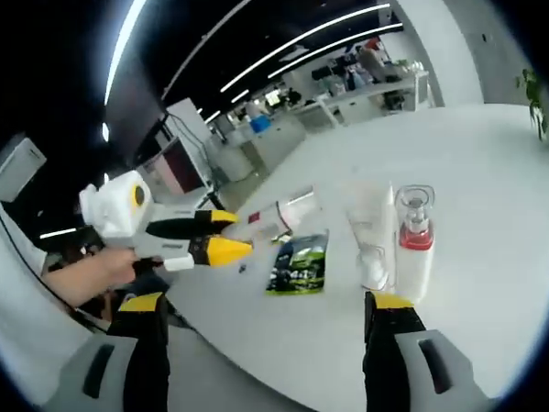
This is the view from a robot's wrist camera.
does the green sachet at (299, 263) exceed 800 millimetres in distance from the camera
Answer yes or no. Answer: no
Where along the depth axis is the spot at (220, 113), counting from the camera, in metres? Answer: roughly 5.124 metres
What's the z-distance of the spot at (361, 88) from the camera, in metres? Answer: roughly 2.610 metres
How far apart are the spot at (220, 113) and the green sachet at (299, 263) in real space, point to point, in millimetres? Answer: roughly 5775 millimetres
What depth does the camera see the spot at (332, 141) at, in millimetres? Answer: roughly 926 millimetres
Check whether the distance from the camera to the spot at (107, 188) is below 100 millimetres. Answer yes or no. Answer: no
